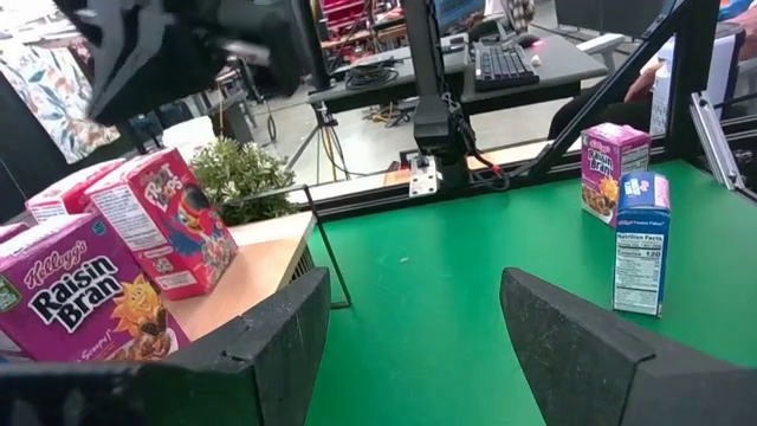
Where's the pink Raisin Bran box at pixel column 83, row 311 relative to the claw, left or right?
left

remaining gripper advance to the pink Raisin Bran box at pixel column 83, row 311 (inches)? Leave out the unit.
3.8

